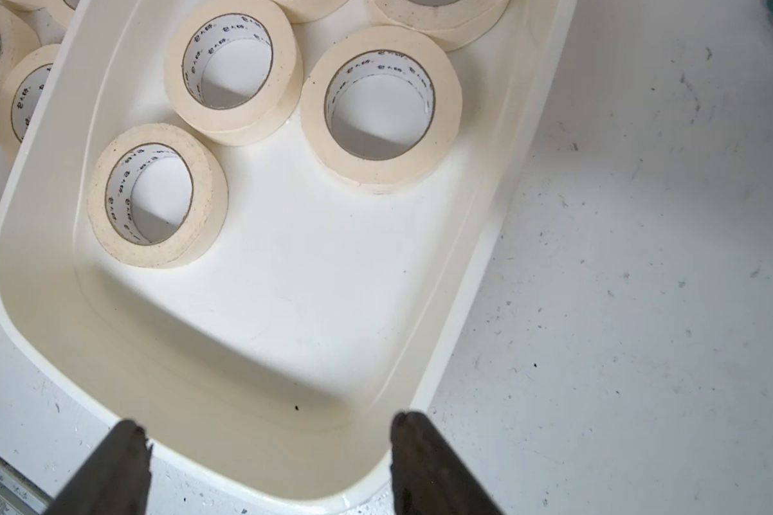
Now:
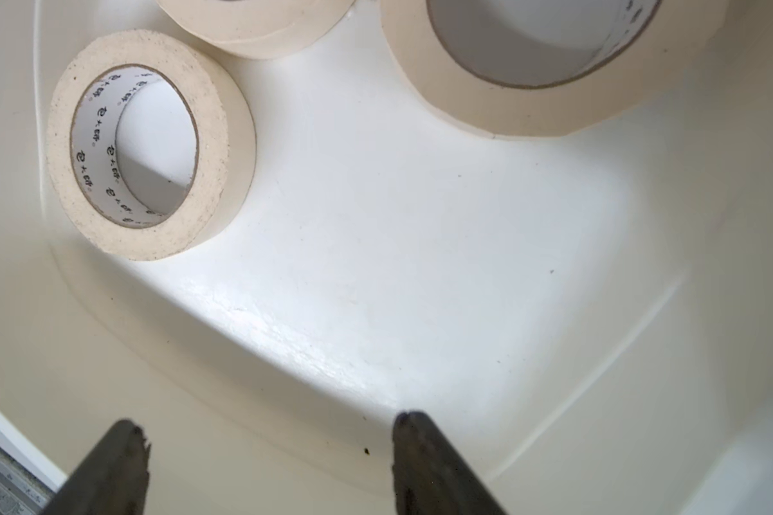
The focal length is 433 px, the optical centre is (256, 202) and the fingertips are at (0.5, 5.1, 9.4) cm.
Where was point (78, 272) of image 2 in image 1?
[92, 289]
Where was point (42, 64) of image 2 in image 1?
[91, 142]
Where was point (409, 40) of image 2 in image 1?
[316, 134]
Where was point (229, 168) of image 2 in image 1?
[211, 205]
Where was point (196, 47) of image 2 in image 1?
[194, 135]
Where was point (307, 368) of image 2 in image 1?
[257, 350]
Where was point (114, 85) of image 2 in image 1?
[139, 156]
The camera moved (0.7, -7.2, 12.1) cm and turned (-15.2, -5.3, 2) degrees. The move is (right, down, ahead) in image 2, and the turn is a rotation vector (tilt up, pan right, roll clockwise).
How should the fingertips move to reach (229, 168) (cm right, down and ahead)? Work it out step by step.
In image 1: (211, 205)
Lens distortion: small
Corrected for the turn = (211, 205) rotated by (15.2, 5.3, -2) degrees = (249, 89)
Parallax in y = 89 - 168 = -79 px
Pixels from centre = 89 - 202 = -113 px
Depth = (focal length * move down - pixels from centre * move ahead) / parallax = (433 * (-7.2) - (-113) * 12.1) / (-79) = (-3117.6 - (-1367.3)) / (-79) = -1750.3 / (-79) = 22.2 cm
Right of the camera = (x - centre x) * depth / focal length = (229 - 256) * 22.2 / 433 = -1.4 cm
Down from the camera = (y - centre y) * depth / focal length = (168 - 202) * 22.2 / 433 = -1.7 cm
From the fingertips = (right, down, depth) - fingertips = (-1.4, -1.7, 22.2) - (0.5, 5.1, 9.4) = (-1.9, -6.8, 12.8) cm
Between the fingers? no
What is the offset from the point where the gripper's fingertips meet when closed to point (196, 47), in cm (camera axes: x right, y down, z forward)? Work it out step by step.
In image 1: (194, 135)
Lens distortion: small, but non-square pixels can throw off triangulation
Depth by eye ≈ 24.8 cm
Right of the camera ≈ -3.5 cm
Down from the camera ≈ -8.3 cm
From the fingertips = (right, down, depth) - fingertips = (-3.5, -8.3, 24.8) - (0.5, 5.1, 9.4) = (-4.0, -13.4, 15.4) cm
Between the fingers? no
